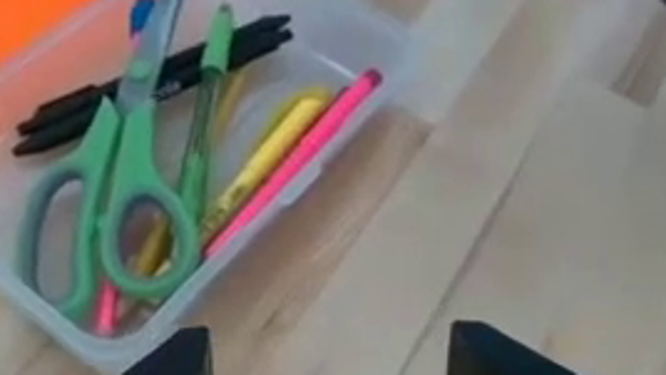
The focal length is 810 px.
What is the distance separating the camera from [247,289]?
1.086ft

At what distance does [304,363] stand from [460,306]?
0.073 m

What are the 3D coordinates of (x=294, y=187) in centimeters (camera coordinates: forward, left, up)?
(32.4, 1.6, 0.0)

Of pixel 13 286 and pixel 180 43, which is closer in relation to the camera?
pixel 13 286

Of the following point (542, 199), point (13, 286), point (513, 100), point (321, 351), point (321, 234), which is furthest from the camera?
point (513, 100)

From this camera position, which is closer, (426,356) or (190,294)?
(190,294)

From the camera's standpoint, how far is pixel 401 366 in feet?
1.053

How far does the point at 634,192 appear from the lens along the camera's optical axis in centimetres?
39.7

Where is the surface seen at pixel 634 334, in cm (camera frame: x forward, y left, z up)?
(34.8, -12.7, -6.2)

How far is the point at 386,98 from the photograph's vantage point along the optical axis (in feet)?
1.348

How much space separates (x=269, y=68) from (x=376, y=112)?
0.190 feet

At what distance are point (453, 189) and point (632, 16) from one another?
182mm

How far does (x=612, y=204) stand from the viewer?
0.391 metres

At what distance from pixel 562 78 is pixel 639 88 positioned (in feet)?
0.136

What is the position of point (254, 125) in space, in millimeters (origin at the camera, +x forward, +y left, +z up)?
(382, 38, 29)

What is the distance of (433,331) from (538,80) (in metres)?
0.168

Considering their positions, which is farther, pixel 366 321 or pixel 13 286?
pixel 366 321

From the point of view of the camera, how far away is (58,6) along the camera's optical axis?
16.27 inches

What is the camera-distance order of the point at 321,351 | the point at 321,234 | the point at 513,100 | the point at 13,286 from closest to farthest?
the point at 13,286 < the point at 321,351 < the point at 321,234 < the point at 513,100

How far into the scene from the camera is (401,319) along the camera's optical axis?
0.334 metres

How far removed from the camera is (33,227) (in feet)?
1.042

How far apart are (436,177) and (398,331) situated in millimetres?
86

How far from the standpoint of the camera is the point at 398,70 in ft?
1.273
